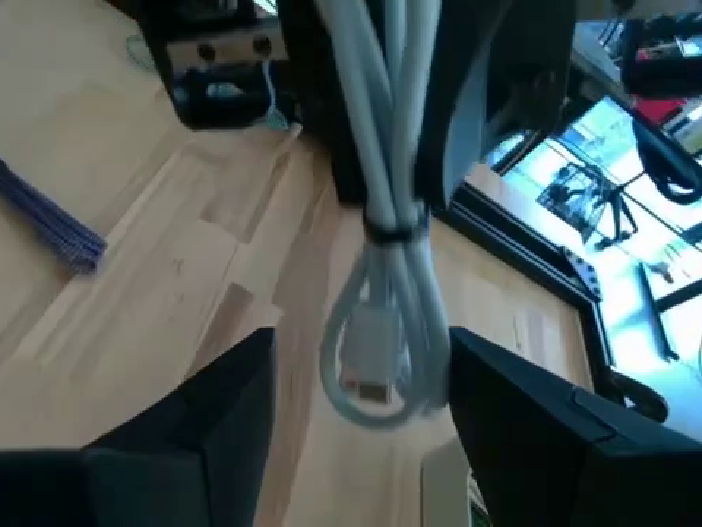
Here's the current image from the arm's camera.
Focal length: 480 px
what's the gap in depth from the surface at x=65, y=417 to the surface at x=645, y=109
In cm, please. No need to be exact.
177 cm.

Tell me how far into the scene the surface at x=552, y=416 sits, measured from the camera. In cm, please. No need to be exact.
7 cm.

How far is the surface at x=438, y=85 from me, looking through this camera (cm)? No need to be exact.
8 cm.

